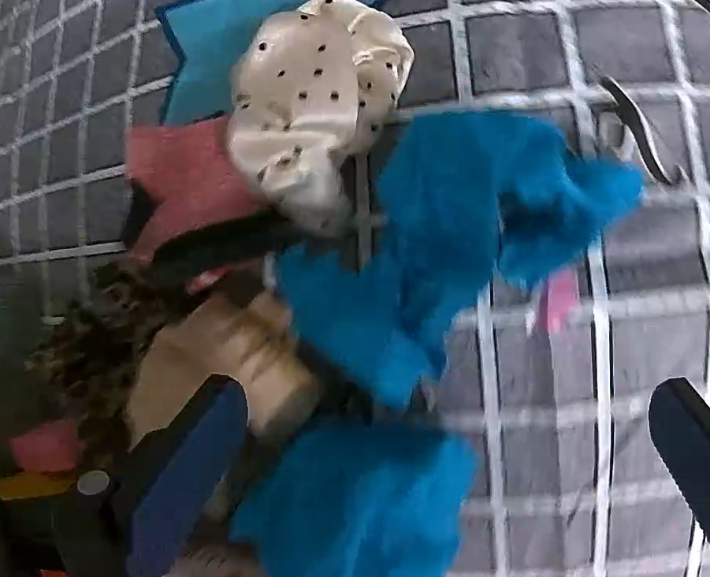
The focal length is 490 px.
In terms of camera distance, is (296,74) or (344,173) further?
(344,173)

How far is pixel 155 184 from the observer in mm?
155

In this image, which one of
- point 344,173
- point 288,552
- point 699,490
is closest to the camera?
point 699,490

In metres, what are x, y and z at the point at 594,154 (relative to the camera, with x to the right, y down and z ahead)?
(0.084, -0.047, 0.152)

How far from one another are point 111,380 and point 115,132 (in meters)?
0.13

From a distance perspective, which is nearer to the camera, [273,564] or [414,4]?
[273,564]

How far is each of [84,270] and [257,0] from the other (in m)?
0.17

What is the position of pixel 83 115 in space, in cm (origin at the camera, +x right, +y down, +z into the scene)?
(-17.0, -9.7, 24.8)

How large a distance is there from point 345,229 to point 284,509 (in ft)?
0.35

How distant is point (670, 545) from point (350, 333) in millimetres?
166

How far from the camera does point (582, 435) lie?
0.537 ft

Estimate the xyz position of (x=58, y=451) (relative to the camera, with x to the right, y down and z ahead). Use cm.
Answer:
(-16.6, 9.1, 22.1)

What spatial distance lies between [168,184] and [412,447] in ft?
0.38

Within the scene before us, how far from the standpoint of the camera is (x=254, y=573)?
175 millimetres

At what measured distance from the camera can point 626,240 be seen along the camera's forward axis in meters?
0.15

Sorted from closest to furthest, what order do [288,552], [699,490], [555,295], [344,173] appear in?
[699,490]
[288,552]
[555,295]
[344,173]

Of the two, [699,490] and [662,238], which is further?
[662,238]

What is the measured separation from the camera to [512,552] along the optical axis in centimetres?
17.9

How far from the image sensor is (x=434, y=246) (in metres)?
0.12

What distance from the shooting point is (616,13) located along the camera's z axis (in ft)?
0.47

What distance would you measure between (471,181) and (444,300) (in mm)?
32

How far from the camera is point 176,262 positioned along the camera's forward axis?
16.5 cm

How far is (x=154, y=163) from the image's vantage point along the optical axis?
0.15 meters
